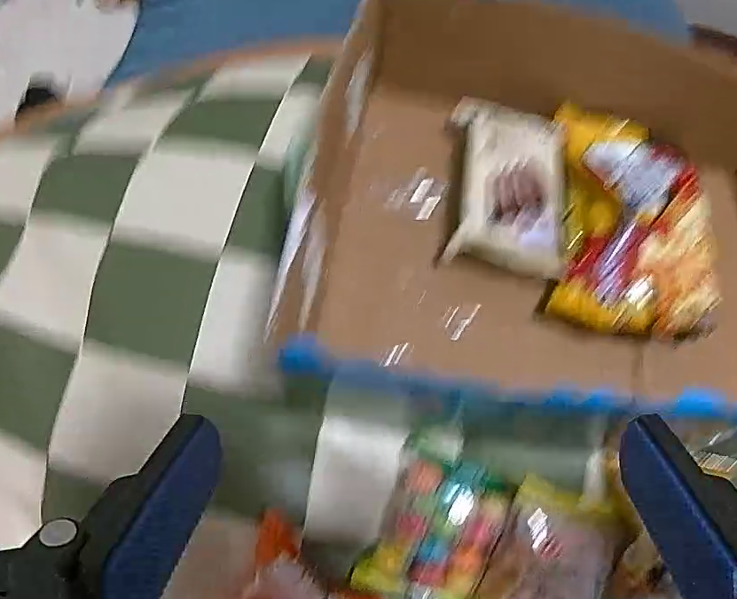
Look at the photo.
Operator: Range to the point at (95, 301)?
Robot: 29.9 cm
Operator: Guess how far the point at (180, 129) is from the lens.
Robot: 35.2 cm
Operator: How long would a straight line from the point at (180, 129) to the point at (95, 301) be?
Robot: 13.3 cm
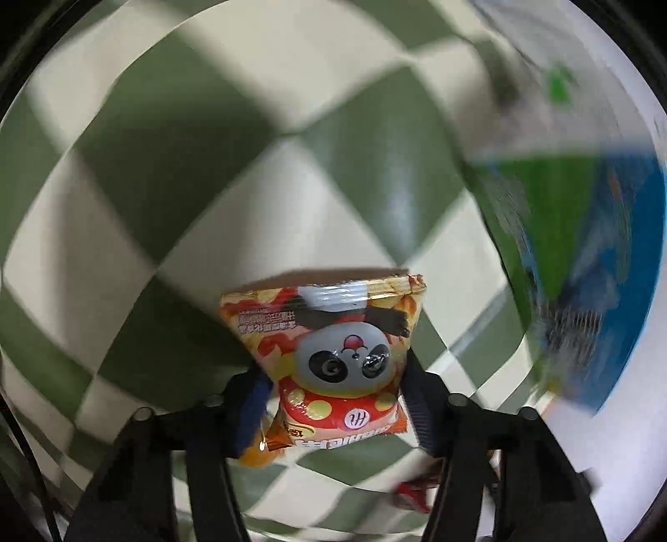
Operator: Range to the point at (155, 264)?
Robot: 9.5 cm
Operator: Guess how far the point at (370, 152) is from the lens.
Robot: 10.8 cm
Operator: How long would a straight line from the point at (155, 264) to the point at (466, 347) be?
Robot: 20.2 cm
